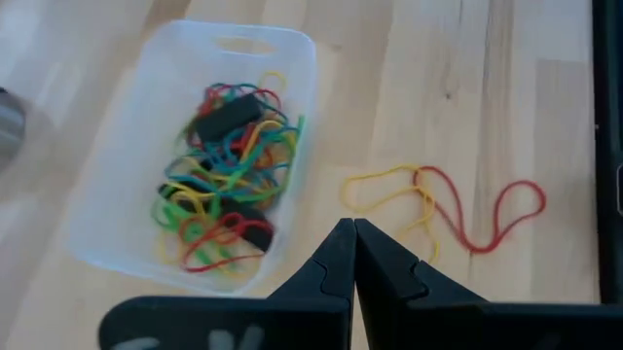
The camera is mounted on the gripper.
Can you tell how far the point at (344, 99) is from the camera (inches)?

12.1 inches

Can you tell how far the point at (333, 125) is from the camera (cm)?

30.2 centimetres

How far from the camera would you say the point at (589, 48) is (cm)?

29.7 centimetres

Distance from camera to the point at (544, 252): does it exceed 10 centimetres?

Yes

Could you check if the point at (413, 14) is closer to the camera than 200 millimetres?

No

